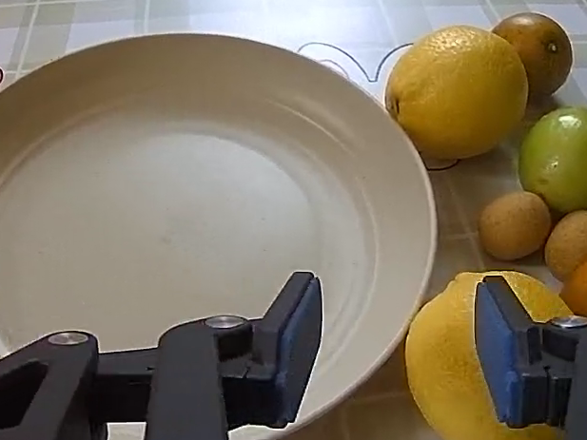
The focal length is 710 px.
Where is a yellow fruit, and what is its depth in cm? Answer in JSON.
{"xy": [458, 92], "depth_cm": 27.7}
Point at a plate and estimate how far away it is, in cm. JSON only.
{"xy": [141, 186], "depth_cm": 27.0}
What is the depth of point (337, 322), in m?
0.23
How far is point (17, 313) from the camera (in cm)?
21.8
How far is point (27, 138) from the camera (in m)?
0.27
